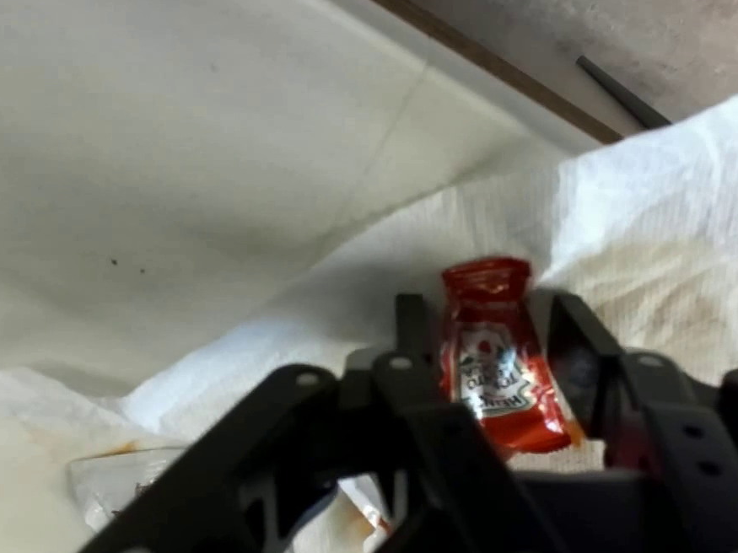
Tell me the distance between the camera and the tomato sachet seen at x=491, y=368. Answer in cm. No need to be exact. 17cm
What's the depth of the spot at pixel x=718, y=232 in this frame? Answer in cm. No need to be exact. 15cm
Give me the depth of the spot at pixel x=234, y=485. Answer in cm. No need to be exact. 9cm
how far the spot at pixel x=234, y=485 from the tomato sachet seen at x=491, y=368
Answer in cm. No need to be exact. 9cm
